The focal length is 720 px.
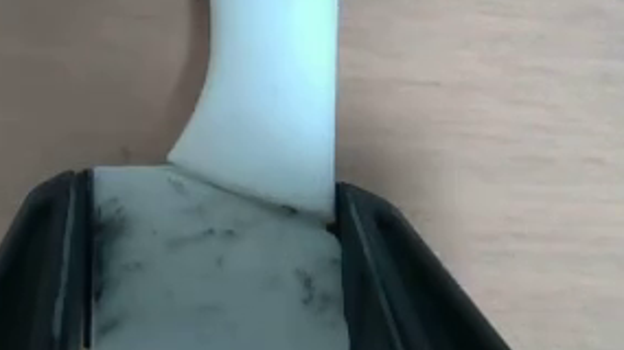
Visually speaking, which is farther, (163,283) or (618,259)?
(618,259)

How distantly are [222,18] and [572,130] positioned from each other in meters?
0.078

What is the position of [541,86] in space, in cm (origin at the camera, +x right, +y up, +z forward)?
(4.6, 1.8, 16.4)

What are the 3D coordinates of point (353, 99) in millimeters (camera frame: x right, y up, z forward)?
(7, 15, 149)

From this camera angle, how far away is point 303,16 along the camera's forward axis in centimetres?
13.3

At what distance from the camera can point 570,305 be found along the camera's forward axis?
0.506 ft

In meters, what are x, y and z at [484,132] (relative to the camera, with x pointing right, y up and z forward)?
(0.034, 0.008, 0.157)

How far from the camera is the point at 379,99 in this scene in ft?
0.494

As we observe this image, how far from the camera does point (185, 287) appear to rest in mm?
120

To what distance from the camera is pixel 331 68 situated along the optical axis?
0.452 ft

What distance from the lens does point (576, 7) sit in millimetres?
170

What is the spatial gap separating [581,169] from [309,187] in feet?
0.208

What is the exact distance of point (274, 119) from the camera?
0.425 ft

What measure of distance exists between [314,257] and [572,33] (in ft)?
0.264

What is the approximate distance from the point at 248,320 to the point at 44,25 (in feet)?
0.223

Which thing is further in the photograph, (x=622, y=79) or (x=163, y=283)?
(x=622, y=79)

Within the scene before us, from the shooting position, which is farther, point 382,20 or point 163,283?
point 382,20

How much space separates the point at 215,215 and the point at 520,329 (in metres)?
0.066

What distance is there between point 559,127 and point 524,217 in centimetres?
2.1

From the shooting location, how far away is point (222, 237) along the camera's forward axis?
124 mm

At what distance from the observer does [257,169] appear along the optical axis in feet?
0.419
